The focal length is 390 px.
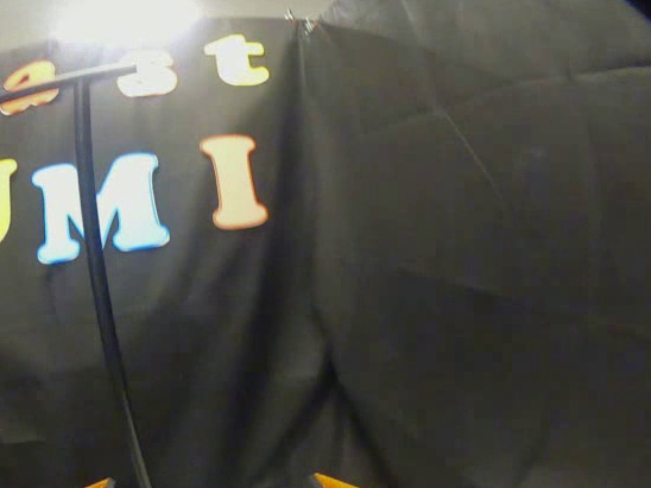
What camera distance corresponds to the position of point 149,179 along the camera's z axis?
0.946m

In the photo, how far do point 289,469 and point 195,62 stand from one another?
1.589 metres

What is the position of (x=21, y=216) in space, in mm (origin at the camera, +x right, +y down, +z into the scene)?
(-824, -132, 817)

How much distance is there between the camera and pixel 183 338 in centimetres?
95.1

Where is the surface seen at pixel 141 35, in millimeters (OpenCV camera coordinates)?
(-537, -869, 1036)

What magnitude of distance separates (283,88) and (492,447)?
3.934 ft

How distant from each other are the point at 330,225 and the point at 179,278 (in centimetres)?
44.4

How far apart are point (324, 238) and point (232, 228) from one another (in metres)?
0.260

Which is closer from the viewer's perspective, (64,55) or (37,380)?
(37,380)

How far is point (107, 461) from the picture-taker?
31.57 inches

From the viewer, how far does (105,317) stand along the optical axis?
325 millimetres

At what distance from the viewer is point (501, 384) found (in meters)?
0.543

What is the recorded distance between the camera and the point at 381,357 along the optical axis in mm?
839

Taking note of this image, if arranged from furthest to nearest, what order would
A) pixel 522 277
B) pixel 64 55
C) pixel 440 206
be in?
pixel 64 55 → pixel 440 206 → pixel 522 277

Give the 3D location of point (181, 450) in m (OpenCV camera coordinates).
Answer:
(-0.401, 0.697, 0.912)

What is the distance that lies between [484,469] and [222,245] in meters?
0.875

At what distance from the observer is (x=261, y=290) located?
104.1 cm

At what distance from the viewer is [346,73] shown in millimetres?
947

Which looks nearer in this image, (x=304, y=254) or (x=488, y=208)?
(x=488, y=208)

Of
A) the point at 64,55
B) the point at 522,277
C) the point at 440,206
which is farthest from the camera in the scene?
the point at 64,55

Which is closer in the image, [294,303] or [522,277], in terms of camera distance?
[522,277]

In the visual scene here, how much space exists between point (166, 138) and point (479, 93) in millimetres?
826

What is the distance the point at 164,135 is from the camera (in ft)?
3.262
